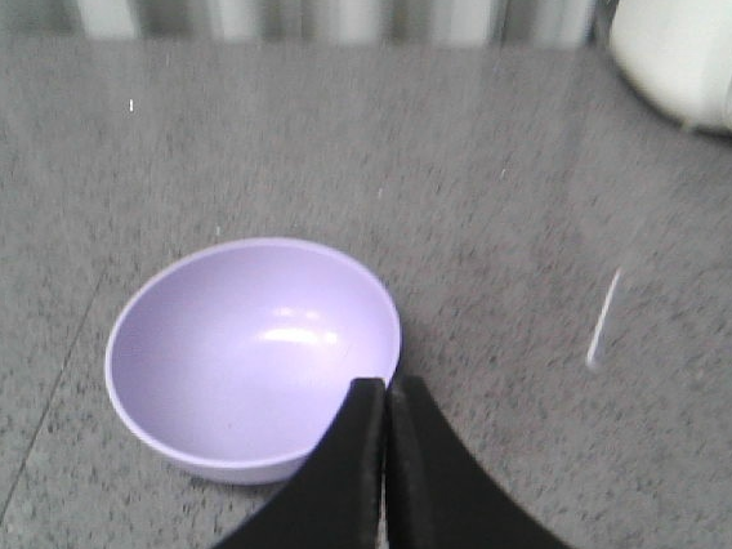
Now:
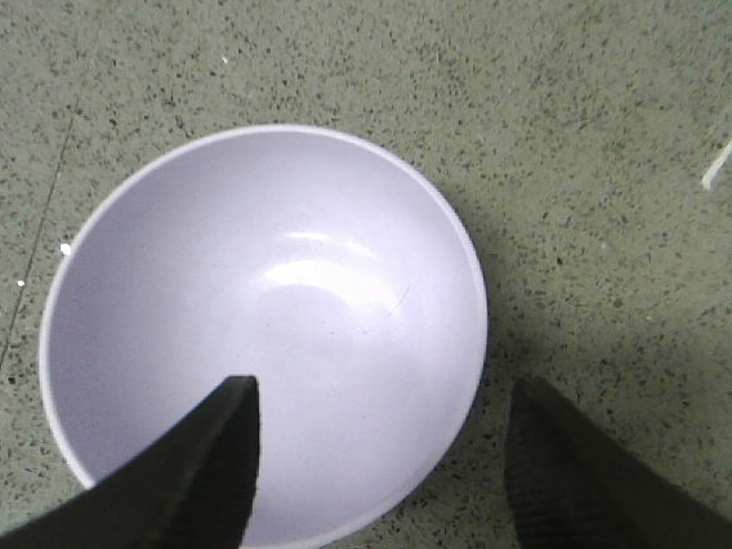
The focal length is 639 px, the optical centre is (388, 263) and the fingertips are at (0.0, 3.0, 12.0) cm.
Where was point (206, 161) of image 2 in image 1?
[215, 264]
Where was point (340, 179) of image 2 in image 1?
[305, 274]
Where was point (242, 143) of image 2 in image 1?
[241, 252]
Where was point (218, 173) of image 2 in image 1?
[223, 272]
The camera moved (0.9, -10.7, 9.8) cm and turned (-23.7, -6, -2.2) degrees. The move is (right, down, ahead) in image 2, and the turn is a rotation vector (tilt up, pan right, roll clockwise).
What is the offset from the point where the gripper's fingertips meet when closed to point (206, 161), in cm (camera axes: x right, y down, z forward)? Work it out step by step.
Same point in image 1: (215, 264)
Lens distortion: small
Corrected for the turn = (215, 264) rotated by (23.7, 6, 2.2) degrees = (279, -19)
Shift in y = -19 - 161 = -180 px
Pixels from centre = -19 - 263 = -282 px
Depth = (focal length * move down - pixels from centre * move ahead) / shift = (639 * (-10.7) - (-282) * 9.8) / (-180) = (-6837.3 - (-2763.6)) / (-180) = -4073.7 / (-180) = 22.6 cm
Right of the camera = (x - centre x) * depth / focal length = (206 - 388) * 22.6 / 639 = -6.4 cm
Down from the camera = (y - centre y) * depth / focal length = (161 - 263) * 22.6 / 639 = -3.6 cm
Offset = (right, down, depth) - fingertips = (-6.4, -3.6, 22.6) - (0.0, 3.0, 12.0) = (-6.4, -6.6, 10.6) cm
Between the fingers? no
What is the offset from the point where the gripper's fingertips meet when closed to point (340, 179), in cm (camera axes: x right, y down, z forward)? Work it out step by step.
Same point in image 1: (305, 274)
Lens distortion: small
Corrected for the turn = (305, 274) rotated by (23.7, 6, 2.2) degrees = (374, -6)
Shift in y = -6 - 179 = -185 px
Pixels from centre = -6 - 263 = -269 px
Depth = (focal length * move down - pixels from centre * move ahead) / shift = (639 * (-10.7) - (-269) * 9.8) / (-185) = (-6837.3 - (-2636.2)) / (-185) = -4201.1 / (-185) = 22.7 cm
Right of the camera = (x - centre x) * depth / focal length = (340 - 388) * 22.7 / 639 = -1.7 cm
Down from the camera = (y - centre y) * depth / focal length = (179 - 263) * 22.7 / 639 = -3.0 cm
Offset = (right, down, depth) - fingertips = (-1.7, -3.0, 22.7) - (0.0, 3.0, 12.0) = (-1.7, -6.0, 10.7) cm
Between the fingers? no
